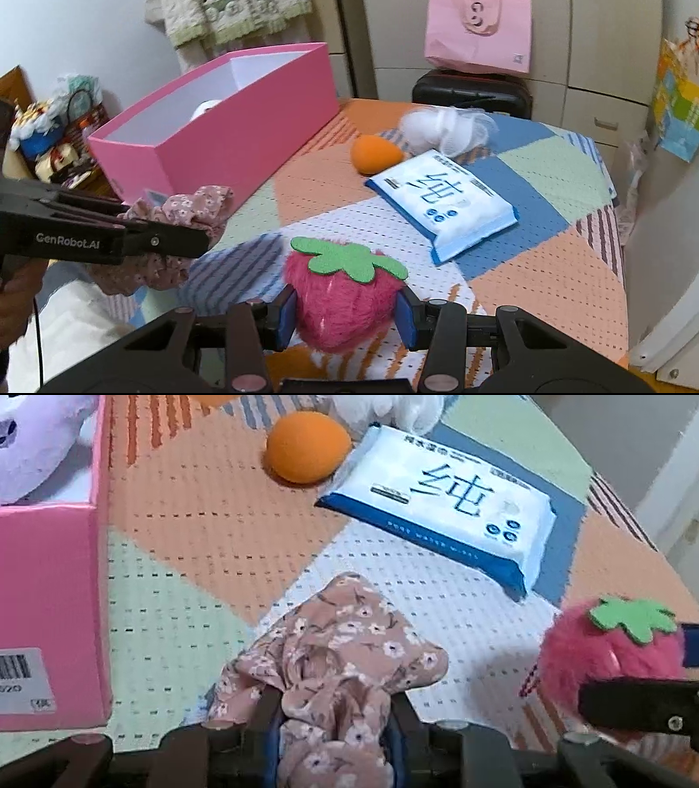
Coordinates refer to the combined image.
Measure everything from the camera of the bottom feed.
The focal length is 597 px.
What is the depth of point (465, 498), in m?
0.327
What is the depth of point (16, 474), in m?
0.246
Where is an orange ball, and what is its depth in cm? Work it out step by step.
Pixel: (306, 448)
Edges: (281, 482), (326, 416)
Span in the image = sqrt((326 - 281)^2 + (482 - 416)^2) = 80 px
True span: about 4.6 cm
Depth = focal length * true span / span in the image = 597 * 4.6 / 80 = 34.3 cm
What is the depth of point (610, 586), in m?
0.339
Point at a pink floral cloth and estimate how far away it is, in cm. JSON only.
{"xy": [333, 658], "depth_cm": 14.0}
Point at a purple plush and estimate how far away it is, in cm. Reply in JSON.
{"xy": [24, 435], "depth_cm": 24.3}
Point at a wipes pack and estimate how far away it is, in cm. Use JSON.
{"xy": [441, 494], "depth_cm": 32.7}
